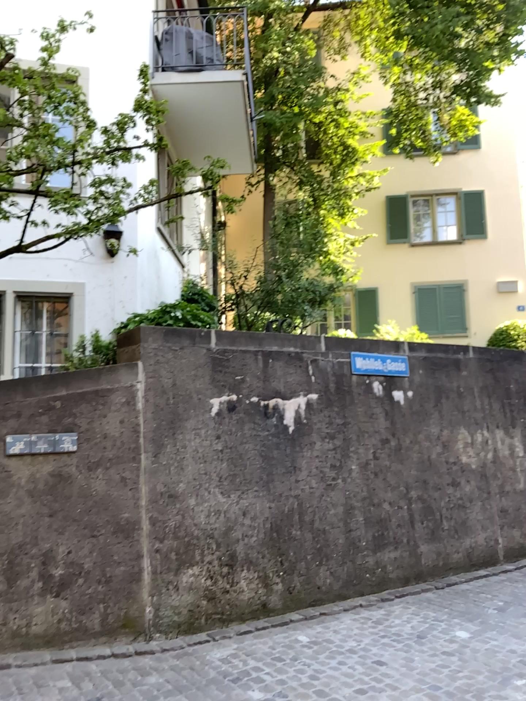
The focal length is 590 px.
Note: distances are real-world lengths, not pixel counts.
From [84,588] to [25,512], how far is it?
2.03ft

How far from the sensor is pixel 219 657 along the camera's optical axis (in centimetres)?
360

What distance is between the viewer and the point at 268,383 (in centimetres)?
485

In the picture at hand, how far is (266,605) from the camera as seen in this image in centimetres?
443

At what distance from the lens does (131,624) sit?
380cm

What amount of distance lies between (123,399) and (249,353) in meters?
1.17

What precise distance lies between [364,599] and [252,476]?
1.41 metres

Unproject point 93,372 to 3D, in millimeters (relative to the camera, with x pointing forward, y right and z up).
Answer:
(4004, -1165, -163)

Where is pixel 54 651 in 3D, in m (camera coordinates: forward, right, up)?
(3.49, -1.25, -1.80)

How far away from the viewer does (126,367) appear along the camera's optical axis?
13.6 ft

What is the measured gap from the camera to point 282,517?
4.70 m

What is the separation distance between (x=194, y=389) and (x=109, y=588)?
1473 mm

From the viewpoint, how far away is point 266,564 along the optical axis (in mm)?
4496

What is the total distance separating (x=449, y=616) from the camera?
450 cm

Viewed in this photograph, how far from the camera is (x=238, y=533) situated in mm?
4398

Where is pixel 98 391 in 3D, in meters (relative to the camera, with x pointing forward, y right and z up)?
(3.99, -1.12, -0.29)
